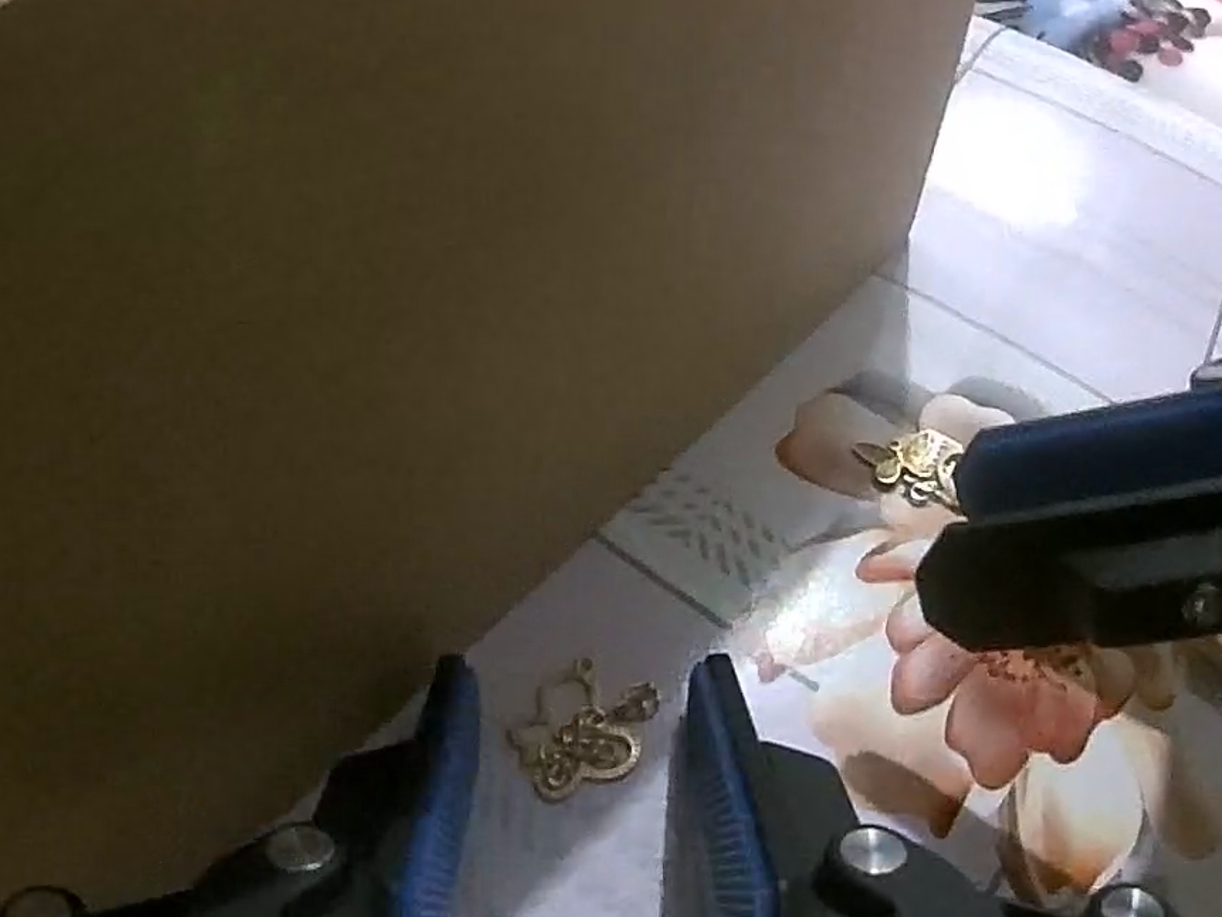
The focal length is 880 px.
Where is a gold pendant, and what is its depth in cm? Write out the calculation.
Location: (579, 731)
Edges: (532, 717), (640, 759)
Apparent size = sqrt((640 - 532)^2 + (759 - 717)^2) = 116 px
Actual size ≈ 1.8 cm
Distance from the camera = focal length * actual size / apparent size = 880 * 1.8 / 116 = 13.7 cm
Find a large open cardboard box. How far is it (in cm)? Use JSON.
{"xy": [232, 234], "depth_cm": 5.6}
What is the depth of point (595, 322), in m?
0.104
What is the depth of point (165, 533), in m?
0.067
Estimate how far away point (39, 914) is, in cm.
6.3
